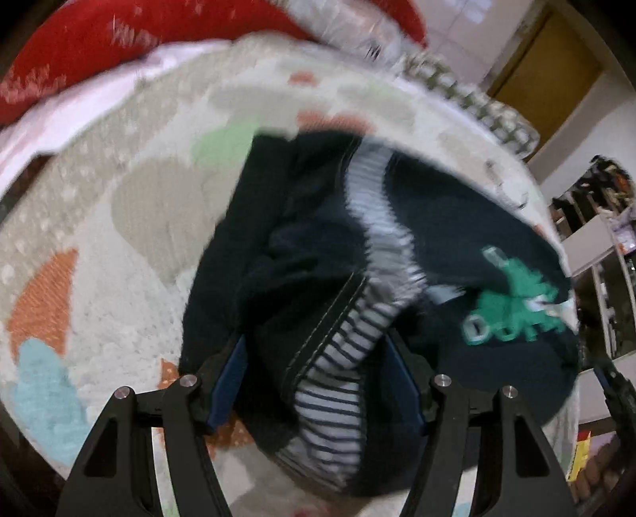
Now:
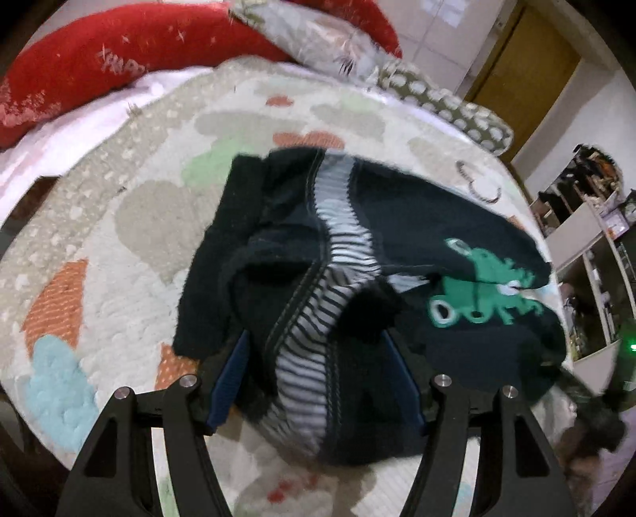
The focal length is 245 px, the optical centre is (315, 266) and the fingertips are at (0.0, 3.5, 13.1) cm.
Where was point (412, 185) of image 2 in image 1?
[446, 184]
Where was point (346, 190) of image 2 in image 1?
[382, 185]
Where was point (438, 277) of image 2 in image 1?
[476, 291]
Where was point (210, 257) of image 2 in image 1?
[221, 255]
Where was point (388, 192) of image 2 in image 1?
[422, 190]
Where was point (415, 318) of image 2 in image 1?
[446, 332]
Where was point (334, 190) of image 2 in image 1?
[369, 183]
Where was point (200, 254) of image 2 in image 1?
[209, 250]
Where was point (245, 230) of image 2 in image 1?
[265, 223]
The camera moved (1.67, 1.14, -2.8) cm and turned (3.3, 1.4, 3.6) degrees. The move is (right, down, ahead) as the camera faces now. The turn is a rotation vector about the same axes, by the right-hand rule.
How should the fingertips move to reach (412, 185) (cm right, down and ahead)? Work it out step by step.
In image 1: (446, 184)
Lens distortion: too large to triangulate
Depth ~ 25.5 cm
Right of the camera ~ 11.2 cm
Down from the camera ~ -9.4 cm
From the fingertips = (right, down, depth) - fingertips = (11.2, -9.4, 25.5) - (0.0, 3.5, 13.1) = (11.2, -12.9, 12.4) cm
Between the fingers? no
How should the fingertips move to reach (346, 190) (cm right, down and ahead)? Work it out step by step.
In image 1: (382, 185)
Lens distortion: small
Without the rotation = (382, 185) rotated by (-3.3, -1.4, -3.6) degrees = (370, 197)
Disparity in x = 370 - 346 = 24 px
Pixels from centre = 370 - 315 = 55 px
Depth = (focal length * move right - pixels from centre * move ahead) / disparity = (245 * 1.67 - 55 * (-2.8)) / 24 = (409.15 - (-154)) / 24 = 563.15 / 24 = 23.5 cm
Right of the camera ~ 3.1 cm
Down from the camera ~ -7.6 cm
From the fingertips = (right, down, depth) - fingertips = (3.1, -7.6, 23.5) - (0.0, 3.5, 13.1) = (3.1, -11.1, 10.4) cm
Between the fingers? no
